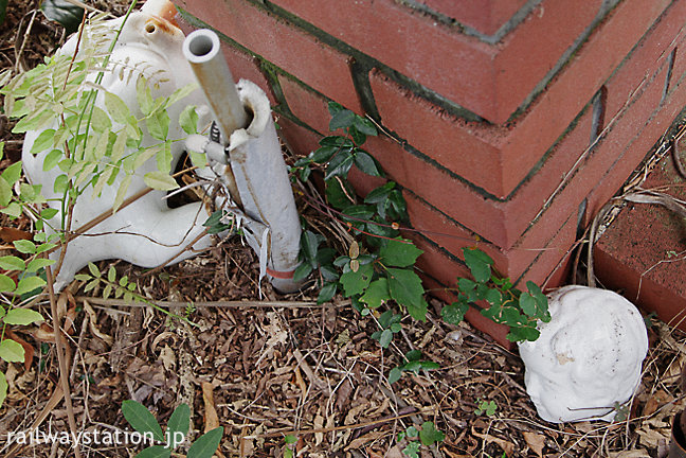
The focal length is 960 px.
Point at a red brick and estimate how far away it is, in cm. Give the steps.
Position in the image: (449, 281)
Edge pixels: (413, 236), (503, 344)
Size in the image = sqrt((503 - 413)**2 + (344 - 236)**2) = 141 px
Real size ~ 15.0 cm
Distance from the camera = focal length * real size / size in the image = 960 * 15.0 / 141 = 102.1 cm
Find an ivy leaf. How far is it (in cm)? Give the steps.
Position in the image: (407, 291)
Edge pixels: (394, 268), (423, 320)
Size in the image = sqrt((423 - 394)**2 + (320 - 268)**2) = 60 px
Real size ~ 6.1 cm
Distance from the camera = focal length * real size / size in the image = 960 * 6.1 / 60 = 97.6 cm
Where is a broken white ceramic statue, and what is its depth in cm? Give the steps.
Position in the image: (584, 355)
Edge pixels: (554, 422), (614, 293)
Size in the image = sqrt((614 - 554)**2 + (422 - 293)**2) = 142 px
Real size ~ 14.5 cm
Distance from the camera = focal length * real size / size in the image = 960 * 14.5 / 142 = 98.0 cm
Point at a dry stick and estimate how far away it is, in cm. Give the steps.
Position in the image: (204, 304)
Edge pixels: (75, 298), (346, 304)
Size in the image = sqrt((346 - 75)**2 + (304 - 298)**2) = 271 px
Real size ~ 30.0 cm
Distance from the camera = focal length * real size / size in the image = 960 * 30.0 / 271 = 106.3 cm
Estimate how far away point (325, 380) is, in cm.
102.8
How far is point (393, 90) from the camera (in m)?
0.821
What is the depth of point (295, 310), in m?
1.063
